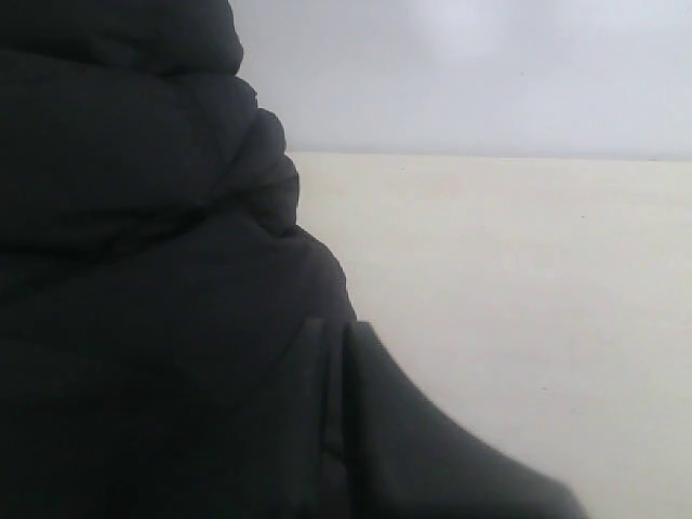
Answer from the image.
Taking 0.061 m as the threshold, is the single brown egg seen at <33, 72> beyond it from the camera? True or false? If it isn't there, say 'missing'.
missing

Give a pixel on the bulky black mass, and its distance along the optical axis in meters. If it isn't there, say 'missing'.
<130, 216>, 0.140 m

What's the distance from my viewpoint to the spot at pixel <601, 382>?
0.373 m

